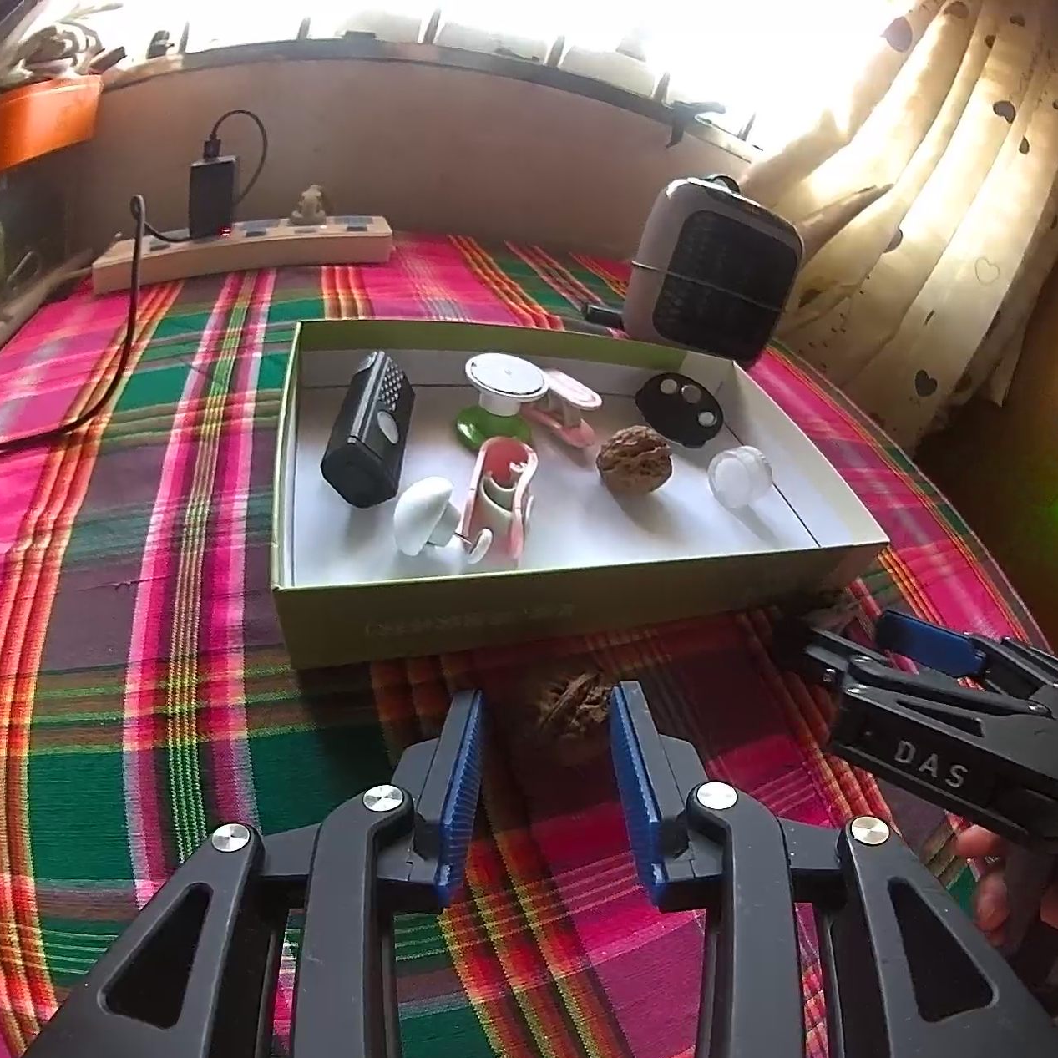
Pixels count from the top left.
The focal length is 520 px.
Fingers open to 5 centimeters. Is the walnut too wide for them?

No

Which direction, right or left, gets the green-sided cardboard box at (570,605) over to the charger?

left

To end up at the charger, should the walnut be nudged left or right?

left

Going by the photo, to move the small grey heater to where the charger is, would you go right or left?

left

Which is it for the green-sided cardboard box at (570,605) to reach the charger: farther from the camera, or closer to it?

farther

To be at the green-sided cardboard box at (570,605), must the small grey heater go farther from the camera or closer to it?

closer

